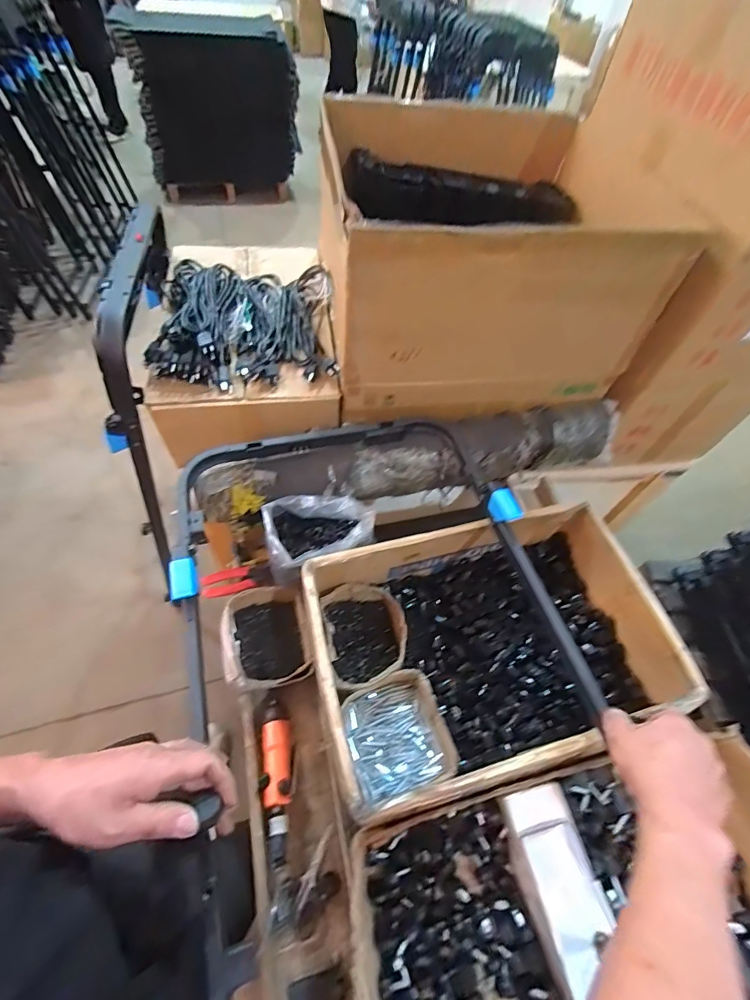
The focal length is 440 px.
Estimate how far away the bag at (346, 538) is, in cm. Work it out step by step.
Edges: (265, 539), (374, 539)
Physical size ≈ 19.3 cm
Apparent size = 374 − 265 = 109 px
Distance = focal length × physical size / apparent size = 440 × 19.3 / 109 = 77.9 cm
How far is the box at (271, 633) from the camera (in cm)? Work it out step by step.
Edges: (266, 587), (266, 691)
Physical size ≈ 17.8 cm
Apparent size = 691 − 587 = 104 px
Distance = focal length × physical size / apparent size = 440 × 17.8 / 104 = 75.3 cm
